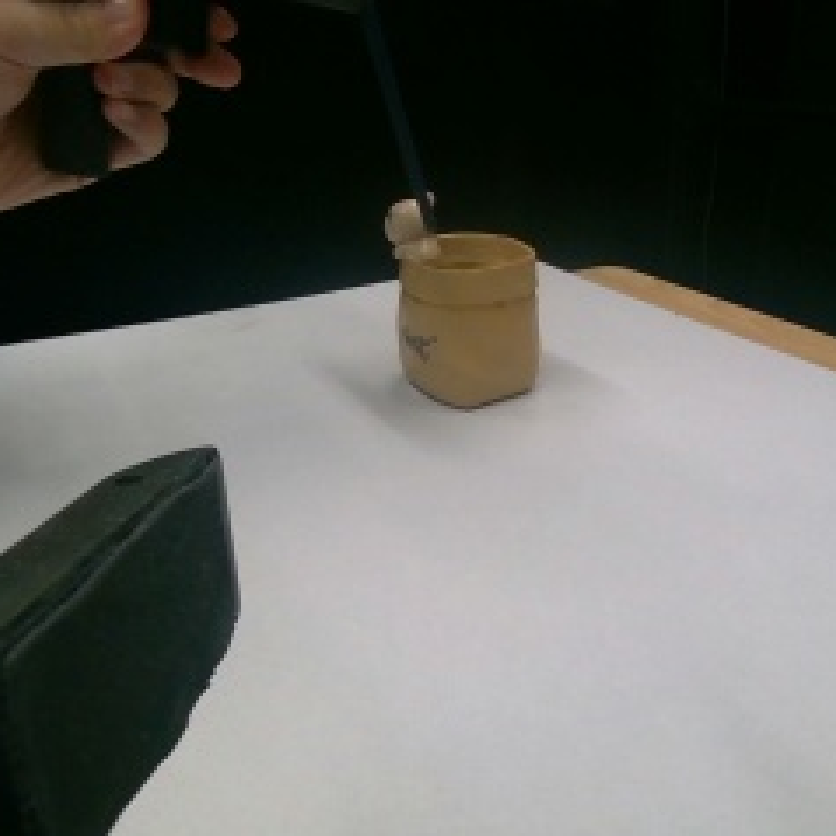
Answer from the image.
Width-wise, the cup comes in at 73 millimeters.
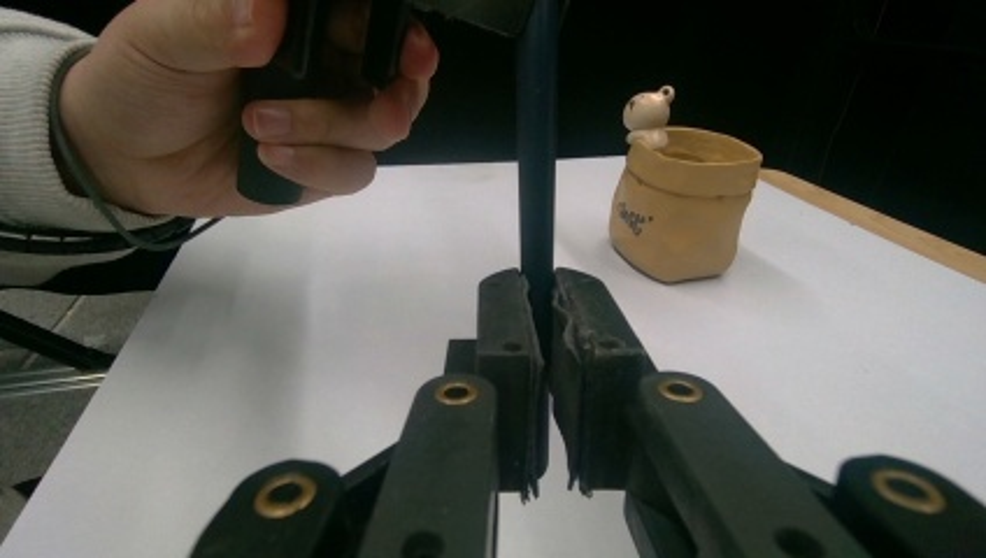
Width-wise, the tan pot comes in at 74 millimeters.
